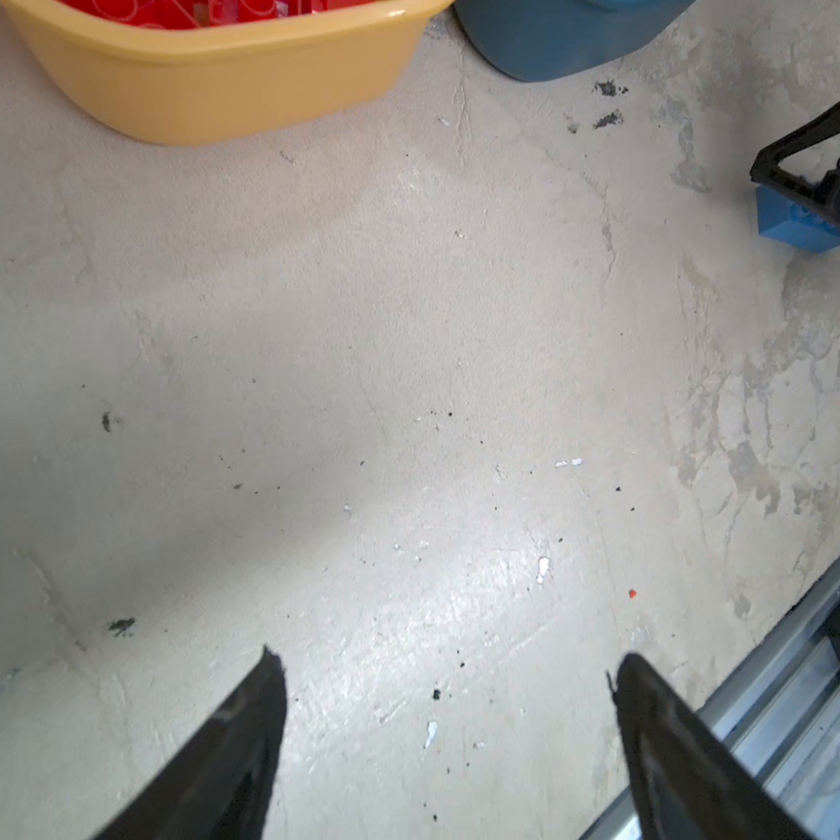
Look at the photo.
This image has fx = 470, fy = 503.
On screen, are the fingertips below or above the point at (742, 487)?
Below
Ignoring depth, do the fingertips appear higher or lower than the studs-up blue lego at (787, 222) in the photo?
Lower
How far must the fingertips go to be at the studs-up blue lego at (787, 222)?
Roughly 32.4 centimetres
